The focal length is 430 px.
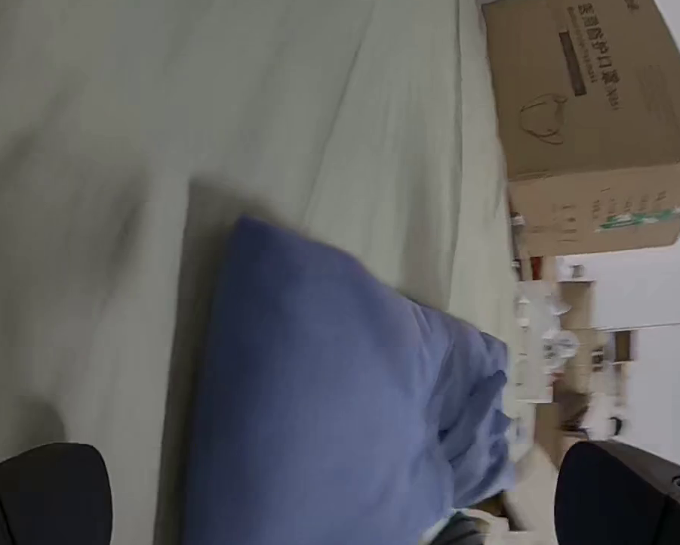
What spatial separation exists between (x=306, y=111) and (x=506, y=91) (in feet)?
3.04

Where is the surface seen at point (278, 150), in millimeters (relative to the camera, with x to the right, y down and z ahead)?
(-26, -52, 177)

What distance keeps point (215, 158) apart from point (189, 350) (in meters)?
0.07

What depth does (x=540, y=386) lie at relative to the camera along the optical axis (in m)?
0.87

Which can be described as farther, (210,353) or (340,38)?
(340,38)

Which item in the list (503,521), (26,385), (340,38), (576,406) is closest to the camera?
(26,385)

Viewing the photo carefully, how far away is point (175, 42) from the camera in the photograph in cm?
12.6

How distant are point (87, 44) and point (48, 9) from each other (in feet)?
0.05

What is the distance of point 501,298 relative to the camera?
700 mm

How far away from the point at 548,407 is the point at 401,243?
1.61m

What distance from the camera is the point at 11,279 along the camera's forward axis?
3.19 inches

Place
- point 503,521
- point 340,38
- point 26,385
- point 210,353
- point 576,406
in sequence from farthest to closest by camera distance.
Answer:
point 576,406, point 503,521, point 340,38, point 210,353, point 26,385

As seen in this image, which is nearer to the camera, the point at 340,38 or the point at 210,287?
the point at 210,287

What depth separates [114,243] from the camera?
0.353ft

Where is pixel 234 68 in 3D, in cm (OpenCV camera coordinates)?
(-4.2, -8.0, 15.3)

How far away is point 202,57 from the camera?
0.452ft

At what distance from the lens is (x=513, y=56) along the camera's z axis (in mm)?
951

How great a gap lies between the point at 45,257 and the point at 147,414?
2.09 inches

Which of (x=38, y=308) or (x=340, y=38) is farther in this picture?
(x=340, y=38)

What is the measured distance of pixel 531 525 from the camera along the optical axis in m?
1.14

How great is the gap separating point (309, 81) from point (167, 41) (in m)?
0.09

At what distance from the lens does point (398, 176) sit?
0.969 ft

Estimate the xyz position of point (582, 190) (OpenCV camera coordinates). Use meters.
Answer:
(0.547, -0.180, 0.859)
